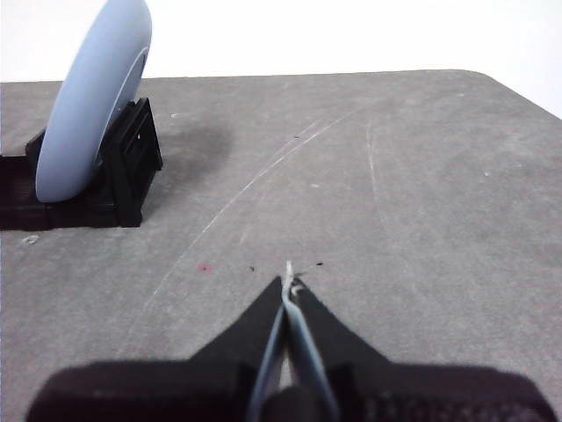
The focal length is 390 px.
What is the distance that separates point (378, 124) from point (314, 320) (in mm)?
485

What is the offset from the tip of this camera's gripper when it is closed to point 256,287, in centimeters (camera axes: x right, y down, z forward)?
(-2.3, 3.2, 15.6)

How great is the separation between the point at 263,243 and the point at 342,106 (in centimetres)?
34.1

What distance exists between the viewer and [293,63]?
2.408ft

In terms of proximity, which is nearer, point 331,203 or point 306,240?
point 306,240

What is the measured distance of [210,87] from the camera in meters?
0.68

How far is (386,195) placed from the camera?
39.3 cm

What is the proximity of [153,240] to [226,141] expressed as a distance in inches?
8.00

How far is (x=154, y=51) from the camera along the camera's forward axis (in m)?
0.70

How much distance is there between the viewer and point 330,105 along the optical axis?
608 mm

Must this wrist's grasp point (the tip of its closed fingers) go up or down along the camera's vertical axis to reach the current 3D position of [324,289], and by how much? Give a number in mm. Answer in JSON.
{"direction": "down", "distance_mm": 32}

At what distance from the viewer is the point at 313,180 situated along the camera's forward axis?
419 mm

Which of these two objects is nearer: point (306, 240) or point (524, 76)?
point (306, 240)

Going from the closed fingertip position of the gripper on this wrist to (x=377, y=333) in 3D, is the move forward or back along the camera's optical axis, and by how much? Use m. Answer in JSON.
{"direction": "forward", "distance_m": 0.123}

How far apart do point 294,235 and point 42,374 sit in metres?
0.20

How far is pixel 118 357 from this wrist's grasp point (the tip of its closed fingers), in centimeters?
16.2

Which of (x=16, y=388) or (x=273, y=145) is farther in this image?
(x=273, y=145)

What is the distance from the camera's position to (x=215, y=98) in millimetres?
631

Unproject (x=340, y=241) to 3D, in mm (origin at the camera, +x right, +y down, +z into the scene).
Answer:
(44, 27, 334)

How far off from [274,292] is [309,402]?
0.03 meters

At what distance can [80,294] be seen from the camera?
28.4 cm

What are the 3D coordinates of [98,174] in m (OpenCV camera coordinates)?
(-0.162, -0.030, 0.341)

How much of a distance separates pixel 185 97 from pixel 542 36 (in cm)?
64.8

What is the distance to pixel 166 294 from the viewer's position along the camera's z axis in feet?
0.93

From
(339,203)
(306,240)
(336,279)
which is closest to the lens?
(336,279)

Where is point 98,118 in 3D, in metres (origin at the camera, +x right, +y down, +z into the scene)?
(-0.134, -0.065, 0.281)

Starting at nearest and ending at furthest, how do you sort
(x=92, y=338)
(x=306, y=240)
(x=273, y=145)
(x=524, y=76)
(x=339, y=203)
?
(x=92, y=338)
(x=306, y=240)
(x=339, y=203)
(x=273, y=145)
(x=524, y=76)
